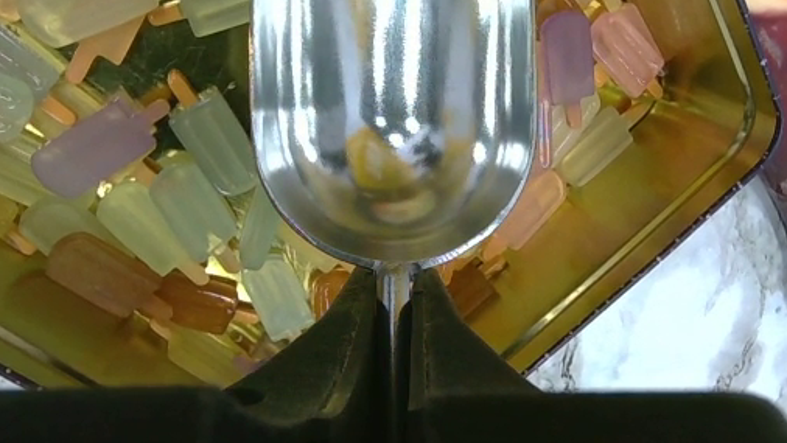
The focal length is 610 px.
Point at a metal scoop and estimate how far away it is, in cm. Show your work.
Pixel: (394, 90)
Opposite edges: (252, 76), (532, 72)
Apparent span = sqrt((532 - 252)**2 + (76 - 72)**2) = 280 px
True span ~ 5.6 cm
Depth = focal length * true span / apparent span = 610 * 5.6 / 280 = 12.2 cm
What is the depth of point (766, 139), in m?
0.175
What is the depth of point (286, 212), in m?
0.121
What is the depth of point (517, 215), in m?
0.195
